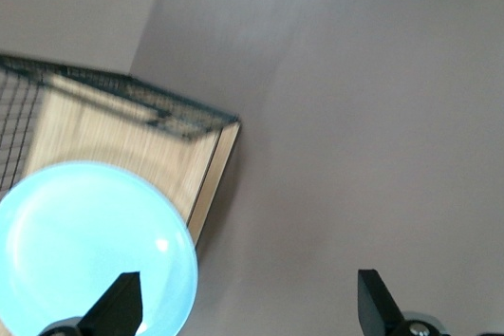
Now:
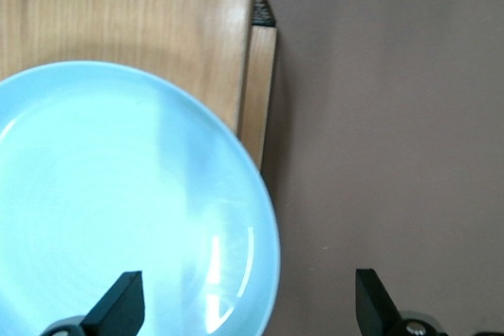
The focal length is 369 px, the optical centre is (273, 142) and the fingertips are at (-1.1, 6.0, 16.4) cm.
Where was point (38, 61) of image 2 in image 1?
[78, 153]
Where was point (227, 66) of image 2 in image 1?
[191, 181]
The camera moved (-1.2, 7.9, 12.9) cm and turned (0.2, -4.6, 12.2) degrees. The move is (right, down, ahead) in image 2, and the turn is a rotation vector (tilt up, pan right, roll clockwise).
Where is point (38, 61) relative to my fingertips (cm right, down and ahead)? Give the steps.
In image 1: (78, 153)
Lens distortion: small
Without the rotation = (78, 153) rotated by (-0.2, 4.6, -12.2) degrees = (121, 190)
Parallax in y = 190 - 61 = 129 px
Pixels from centre = 190 - 142 = 48 px
Depth = (focal length × move down - pixels from centre × move ahead) / parallax = (369 × 7.9 - 48 × 12.9) / 129 = (2915.1 - 619.2) / 129 = 2295.9 / 129 = 17.8 cm
Right of the camera ≈ -11.5 cm
Down from the camera ≈ -4.0 cm
From the fingertips = (right, down, depth) - fingertips = (-11.5, -4.0, 17.8) - (-1.1, 6.0, 16.4) = (-10.4, -10.0, 1.4) cm
Would closing now pinch that exact spot? no
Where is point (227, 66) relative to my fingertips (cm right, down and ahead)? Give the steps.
In image 1: (191, 181)
Lens distortion: small
Without the rotation = (191, 181) rotated by (-0.2, 4.6, -12.2) degrees = (231, 195)
Parallax in y = 195 - 66 = 129 px
Pixels from centre = 195 - 142 = 53 px
Depth = (focal length × move down - pixels from centre × move ahead) / parallax = (369 × 7.9 - 53 × 12.9) / 129 = (2915.1 - 683.7) / 129 = 2231.4 / 129 = 17.3 cm
Right of the camera = (x - centre x) × depth / focal length = (227 - 273) × 17.3 / 369 = -2.2 cm
Down from the camera = (y - centre y) × depth / focal length = (66 - 142) × 17.3 / 369 = -3.6 cm
From the fingertips = (right, down, depth) - fingertips = (-2.2, -3.6, 17.3) - (-1.1, 6.0, 16.4) = (-1.1, -9.6, 0.9) cm
Would closing now pinch that exact spot? no
